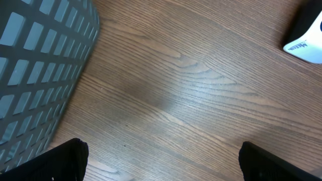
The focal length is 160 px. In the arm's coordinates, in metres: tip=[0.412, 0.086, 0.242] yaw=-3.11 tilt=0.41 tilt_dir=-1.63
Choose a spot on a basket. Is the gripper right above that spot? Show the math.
Basket: pixel (40, 65)
Where the gripper would land: (156, 101)
Offset right in the image ≈ -0.130 m
Offset up in the image ≈ 0.056 m
Image right, in the arm's axes = (cos(yaw), sin(yaw)) = (cos(-3.11), sin(-3.11)) = (-1.000, -0.032)
Image up, in the arm's axes = (-sin(yaw), cos(yaw)) = (0.032, -1.000)
Move = offset right × image right + offset up × image up = -0.130 × (-1.000, -0.032) + 0.056 × (0.032, -1.000) = (0.132, -0.052) m
New position = tip + move = (0.412, 0.086) + (0.132, -0.052) = (0.544, 0.034) m
Length of the move = √(0.132² + (-0.052)²) = 0.142 m
Lined up (within 0.02 m)? 0.142 ≥ 0.02, so no
